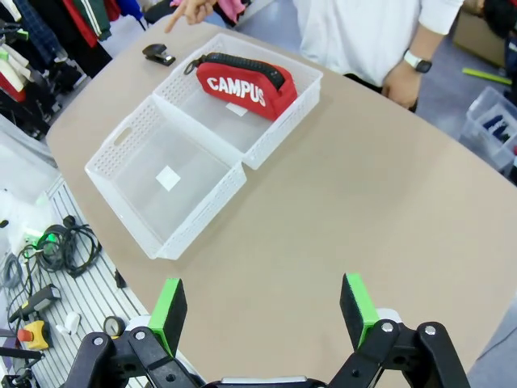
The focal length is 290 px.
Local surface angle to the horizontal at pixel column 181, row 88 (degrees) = 78
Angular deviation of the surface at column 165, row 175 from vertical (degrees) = 90
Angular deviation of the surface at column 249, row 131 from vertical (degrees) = 89
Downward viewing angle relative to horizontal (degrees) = 63
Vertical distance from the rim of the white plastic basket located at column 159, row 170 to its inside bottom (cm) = 7.1
